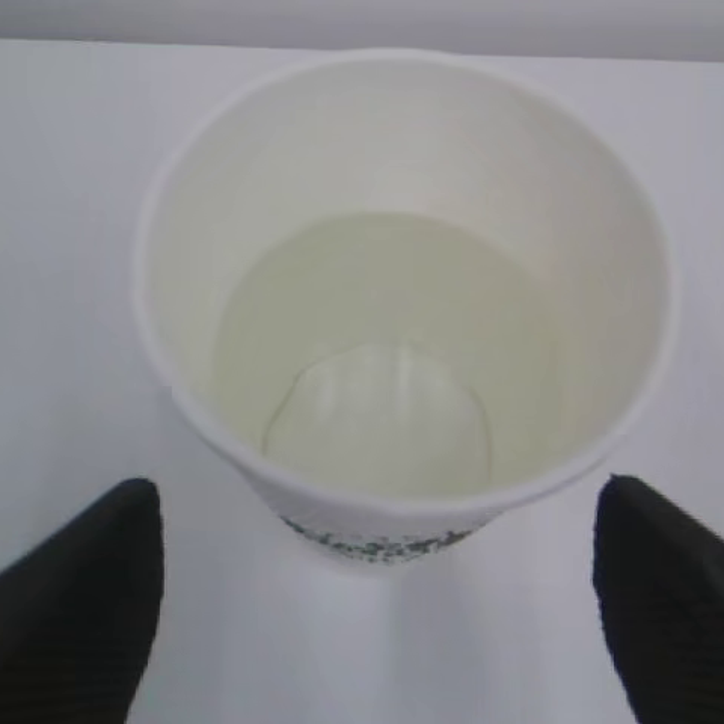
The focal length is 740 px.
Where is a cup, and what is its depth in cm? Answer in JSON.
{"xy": [373, 391], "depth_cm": 22.9}
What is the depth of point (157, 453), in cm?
21.5
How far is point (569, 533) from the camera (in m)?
0.207
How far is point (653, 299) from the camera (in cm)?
11.9
